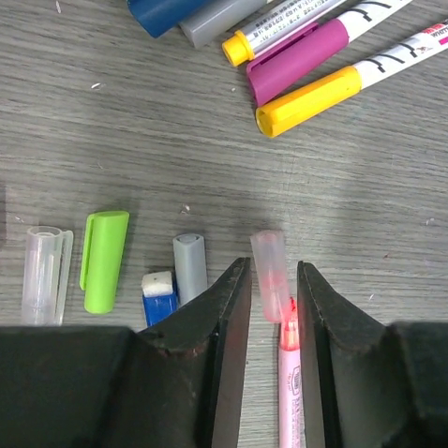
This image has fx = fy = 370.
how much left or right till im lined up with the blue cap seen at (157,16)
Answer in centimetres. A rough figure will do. left: 3
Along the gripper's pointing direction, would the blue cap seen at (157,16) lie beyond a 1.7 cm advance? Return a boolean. true
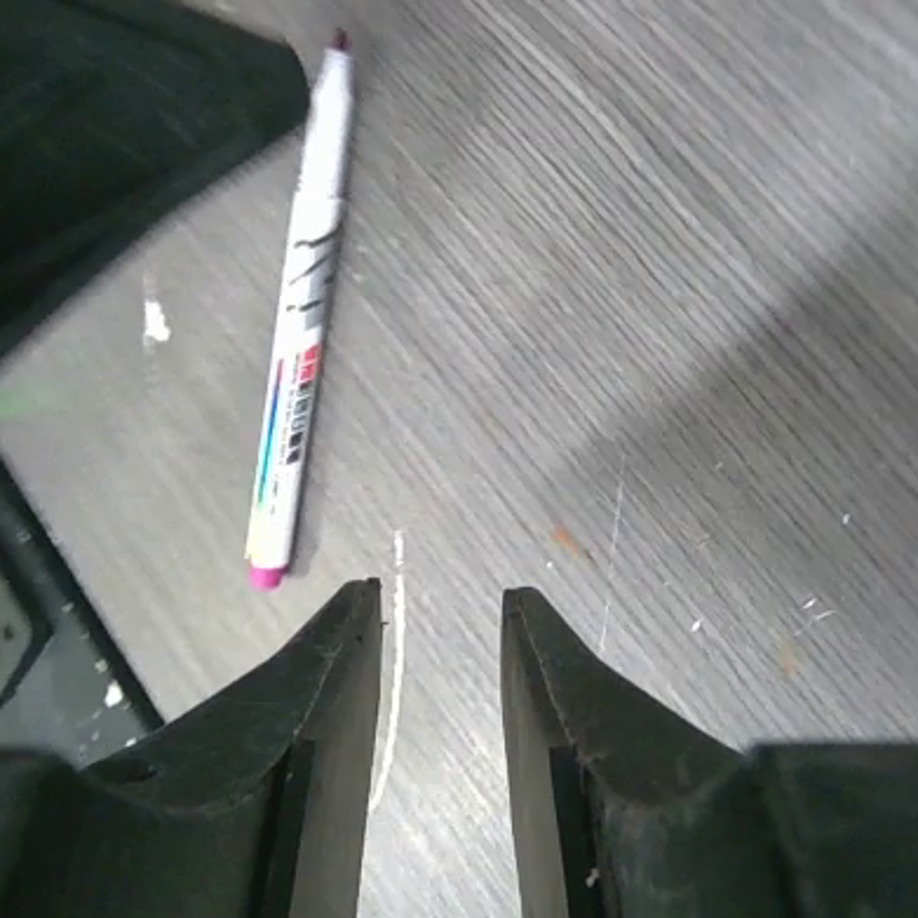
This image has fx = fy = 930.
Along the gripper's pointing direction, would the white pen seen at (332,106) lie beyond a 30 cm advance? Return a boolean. false
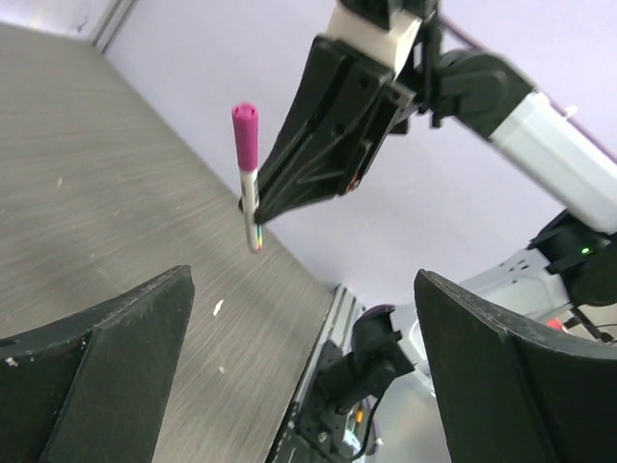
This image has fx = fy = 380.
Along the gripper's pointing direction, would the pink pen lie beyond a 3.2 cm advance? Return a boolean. true
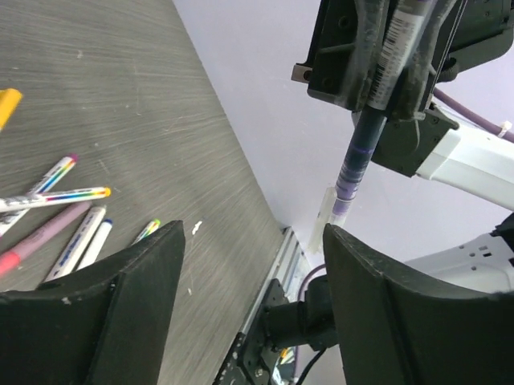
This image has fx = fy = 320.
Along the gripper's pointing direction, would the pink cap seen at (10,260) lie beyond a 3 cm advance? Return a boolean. false
